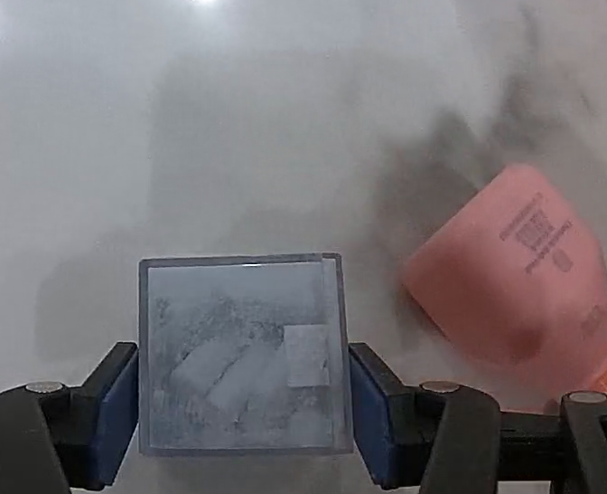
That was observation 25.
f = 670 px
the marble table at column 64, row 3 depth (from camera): 20.6cm
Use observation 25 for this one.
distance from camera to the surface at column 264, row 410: 12.3cm
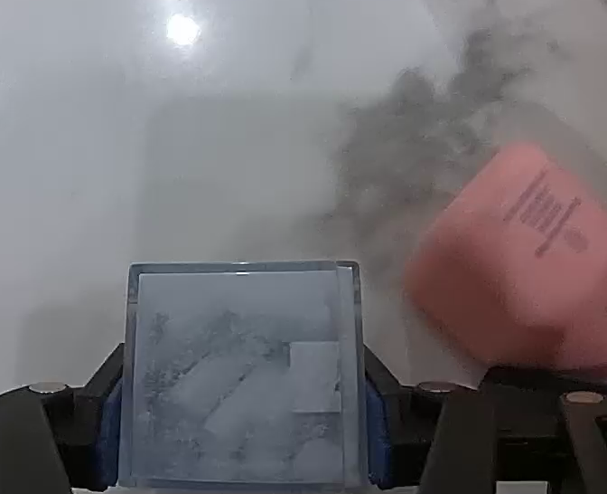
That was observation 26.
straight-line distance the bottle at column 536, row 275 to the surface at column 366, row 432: 5.3cm
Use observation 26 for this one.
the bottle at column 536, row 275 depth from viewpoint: 14.2cm
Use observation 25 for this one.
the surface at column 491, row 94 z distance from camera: 22.3cm
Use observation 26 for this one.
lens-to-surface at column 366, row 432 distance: 11.7cm
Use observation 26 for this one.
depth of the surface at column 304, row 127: 19.3cm
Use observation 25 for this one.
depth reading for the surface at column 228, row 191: 19.5cm
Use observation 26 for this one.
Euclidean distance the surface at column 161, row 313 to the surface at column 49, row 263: 5.9cm
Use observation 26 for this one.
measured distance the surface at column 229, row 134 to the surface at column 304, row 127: 2.2cm
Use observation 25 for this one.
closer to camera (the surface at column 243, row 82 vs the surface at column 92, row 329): The surface at column 92, row 329
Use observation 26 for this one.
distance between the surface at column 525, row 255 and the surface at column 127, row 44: 13.2cm
